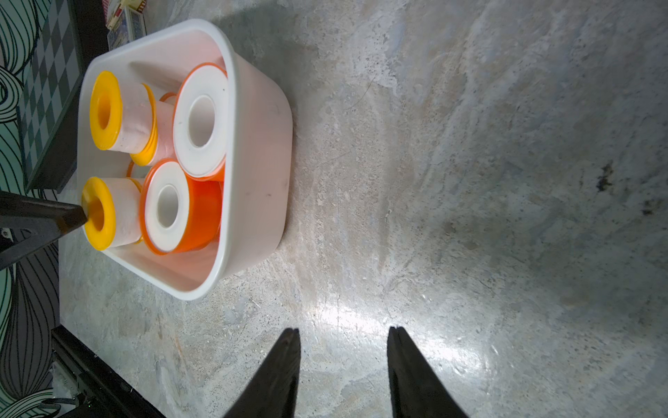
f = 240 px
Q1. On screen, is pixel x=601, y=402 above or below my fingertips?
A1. below

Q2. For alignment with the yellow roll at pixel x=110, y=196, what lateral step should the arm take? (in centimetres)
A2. 19.7 centimetres to the left

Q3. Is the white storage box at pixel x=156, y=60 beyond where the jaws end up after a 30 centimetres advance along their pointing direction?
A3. no

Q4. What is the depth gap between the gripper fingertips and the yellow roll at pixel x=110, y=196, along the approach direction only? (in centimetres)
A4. about 11.9 centimetres

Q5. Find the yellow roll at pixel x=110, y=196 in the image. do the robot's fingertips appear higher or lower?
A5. lower

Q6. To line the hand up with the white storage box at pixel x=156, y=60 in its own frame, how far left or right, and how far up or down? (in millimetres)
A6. 143 millimetres to the left, 101 millimetres up

